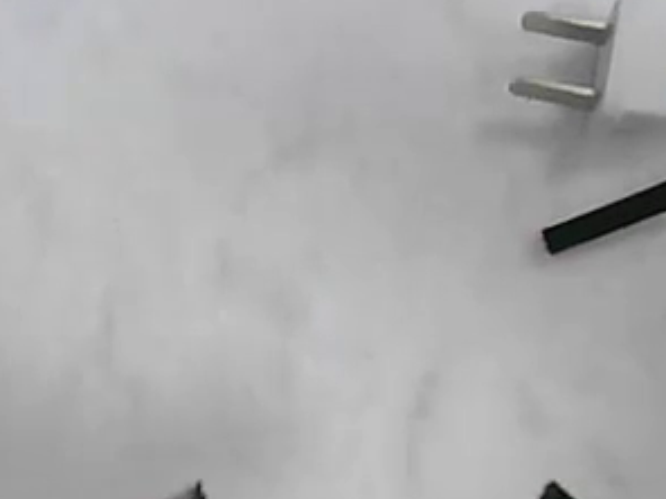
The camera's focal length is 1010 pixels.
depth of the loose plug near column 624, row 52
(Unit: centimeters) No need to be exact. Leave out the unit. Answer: 19
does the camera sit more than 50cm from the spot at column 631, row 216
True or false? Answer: false
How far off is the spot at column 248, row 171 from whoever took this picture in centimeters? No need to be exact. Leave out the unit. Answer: 20
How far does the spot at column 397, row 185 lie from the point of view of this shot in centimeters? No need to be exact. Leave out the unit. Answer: 20
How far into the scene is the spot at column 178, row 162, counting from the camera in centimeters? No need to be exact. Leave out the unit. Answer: 21
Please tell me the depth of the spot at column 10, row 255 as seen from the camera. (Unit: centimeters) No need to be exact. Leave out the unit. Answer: 21
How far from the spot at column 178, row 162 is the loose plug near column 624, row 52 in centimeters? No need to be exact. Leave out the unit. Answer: 9
